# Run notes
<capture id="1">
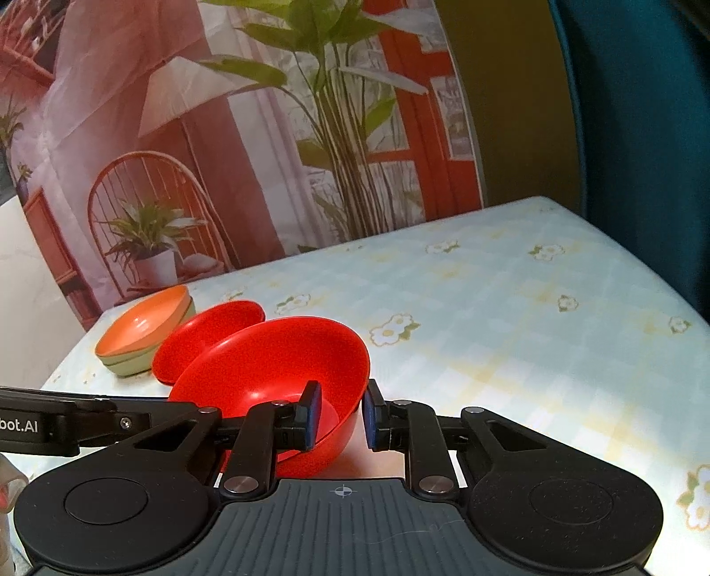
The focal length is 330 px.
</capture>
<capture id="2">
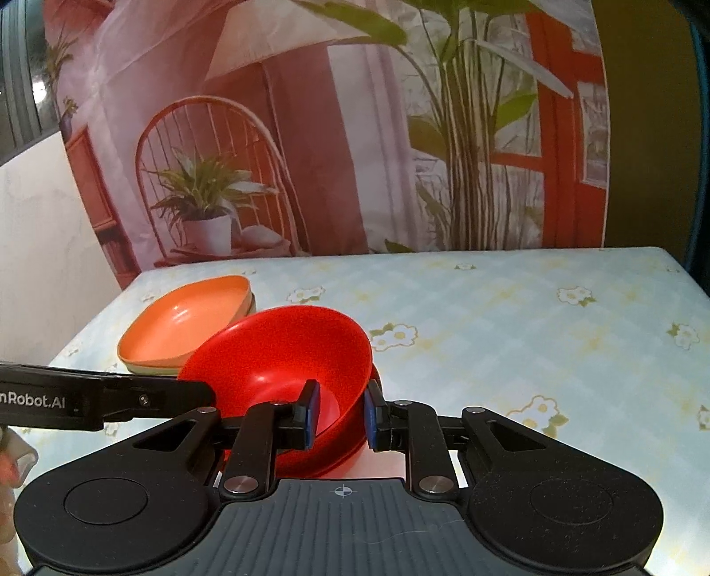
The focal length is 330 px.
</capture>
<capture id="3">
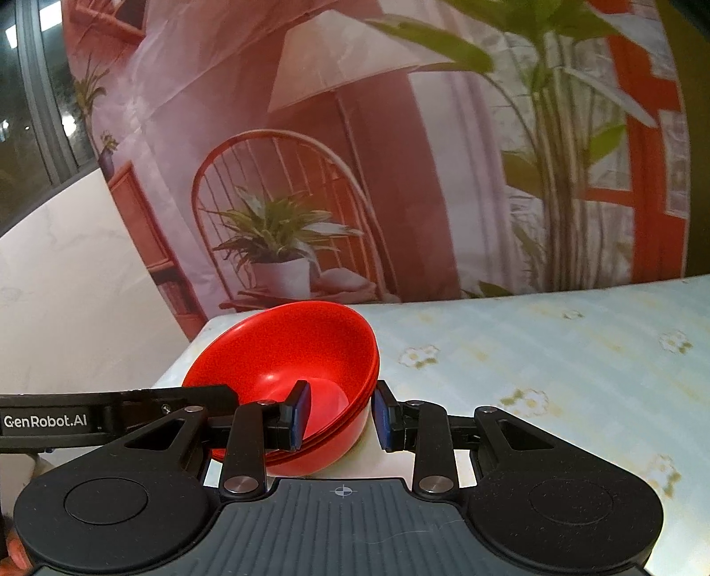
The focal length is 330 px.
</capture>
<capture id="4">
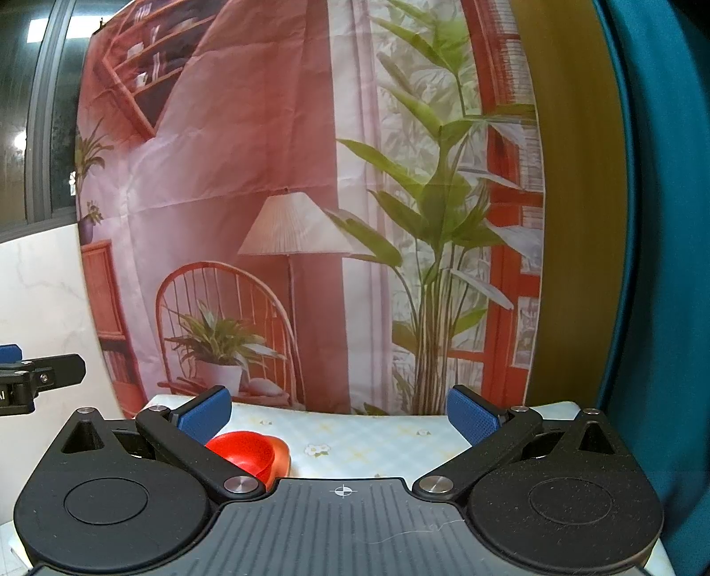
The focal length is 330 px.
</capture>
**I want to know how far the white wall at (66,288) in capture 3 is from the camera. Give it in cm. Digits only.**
78.4

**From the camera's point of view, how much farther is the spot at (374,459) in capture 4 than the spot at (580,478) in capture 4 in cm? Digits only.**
46.9

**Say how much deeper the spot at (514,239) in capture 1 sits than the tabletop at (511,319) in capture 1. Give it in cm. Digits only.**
11.5

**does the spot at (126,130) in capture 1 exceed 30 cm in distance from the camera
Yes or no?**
yes

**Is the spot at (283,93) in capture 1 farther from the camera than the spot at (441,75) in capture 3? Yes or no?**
yes

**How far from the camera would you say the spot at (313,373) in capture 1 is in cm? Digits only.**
18.9

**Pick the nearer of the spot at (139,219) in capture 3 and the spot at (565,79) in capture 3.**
spot at (565,79) in capture 3

